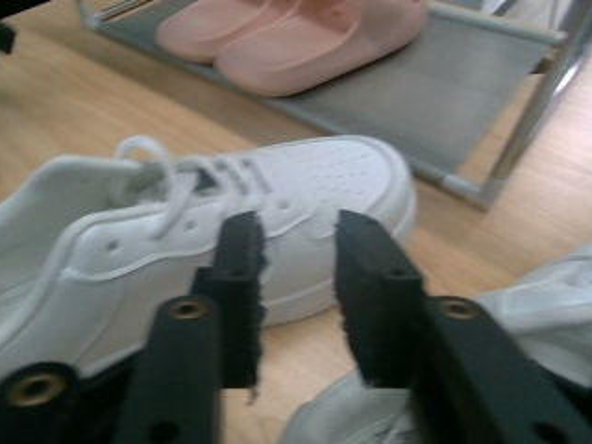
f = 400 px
[request] how far away is pixel column 259, row 98 from the camera in this shot
Answer in centimeters.
[reply] 35.9
[request] how far away is pixel column 391, row 204 from the camera in this shot
Answer in centimeters.
[reply] 21.6
[request] how far away is pixel column 263, row 47 from the camera in this shot
Answer in centimeters.
[reply] 35.4
[request] how far away is pixel column 459, row 132 from the camera in this shot
Answer in centimeters.
[reply] 33.2
